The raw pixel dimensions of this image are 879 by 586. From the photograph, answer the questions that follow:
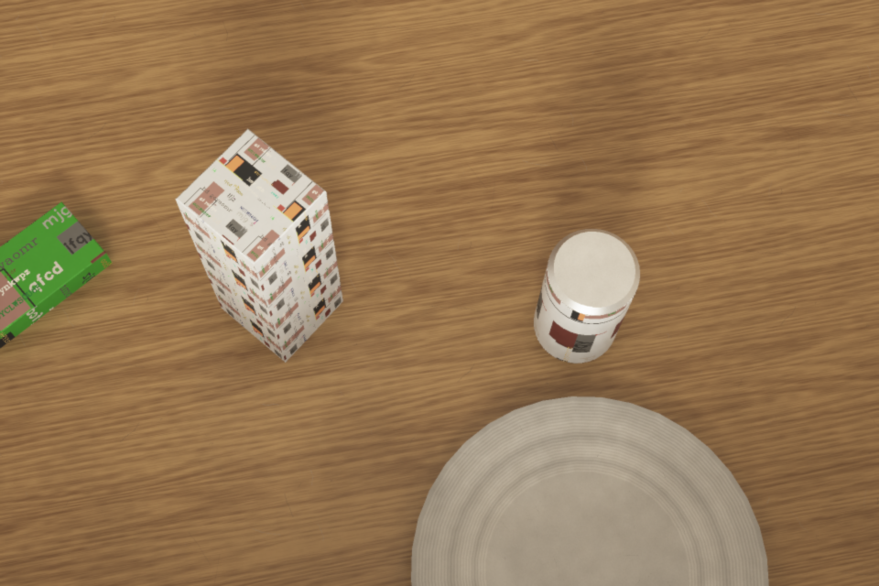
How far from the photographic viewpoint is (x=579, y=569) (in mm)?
947

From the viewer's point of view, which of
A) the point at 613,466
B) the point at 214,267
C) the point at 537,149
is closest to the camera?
the point at 214,267

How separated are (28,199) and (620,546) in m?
0.551

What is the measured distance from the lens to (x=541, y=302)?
3.128ft

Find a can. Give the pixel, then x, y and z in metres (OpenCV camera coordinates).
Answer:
(585,295), at (0.103, 0.002, 0.897)

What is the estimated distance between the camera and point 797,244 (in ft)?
3.432

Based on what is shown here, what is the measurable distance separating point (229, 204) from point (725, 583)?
454 mm

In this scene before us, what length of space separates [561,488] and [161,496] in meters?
0.303

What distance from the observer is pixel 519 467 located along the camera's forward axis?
968 mm

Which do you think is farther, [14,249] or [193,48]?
[193,48]

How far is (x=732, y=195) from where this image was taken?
1061 mm

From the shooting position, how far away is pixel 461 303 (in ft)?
3.357

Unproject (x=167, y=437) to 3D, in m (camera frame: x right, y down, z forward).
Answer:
(-0.209, 0.111, 0.981)

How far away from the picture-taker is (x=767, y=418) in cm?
99.4

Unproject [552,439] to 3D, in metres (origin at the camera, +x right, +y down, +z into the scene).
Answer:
(0.086, 0.112, 0.973)

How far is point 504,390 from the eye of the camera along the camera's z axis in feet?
3.276

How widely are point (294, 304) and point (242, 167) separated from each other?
0.133m
